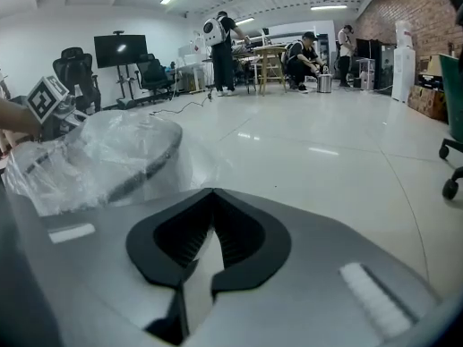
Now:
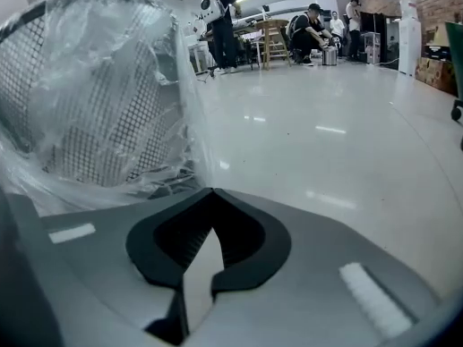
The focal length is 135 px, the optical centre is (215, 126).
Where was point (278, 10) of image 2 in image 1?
[278, 33]
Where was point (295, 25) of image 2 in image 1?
[290, 52]
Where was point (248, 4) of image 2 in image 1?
[249, 27]
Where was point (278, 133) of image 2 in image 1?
[267, 184]
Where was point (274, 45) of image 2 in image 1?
[271, 67]
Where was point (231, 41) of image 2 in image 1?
[230, 64]
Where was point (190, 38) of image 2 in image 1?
[191, 57]
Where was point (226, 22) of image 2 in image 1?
[226, 47]
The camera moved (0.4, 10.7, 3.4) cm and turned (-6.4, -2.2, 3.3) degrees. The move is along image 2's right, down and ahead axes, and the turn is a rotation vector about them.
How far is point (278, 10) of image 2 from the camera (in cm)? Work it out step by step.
Match in image 1: (278, 33)
Lens distortion: too large to triangulate
Estimated depth ≈ 385.9 cm
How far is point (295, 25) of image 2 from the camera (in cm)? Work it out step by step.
Match in image 1: (290, 52)
Lens distortion: too large to triangulate
Estimated depth ≈ 178.7 cm
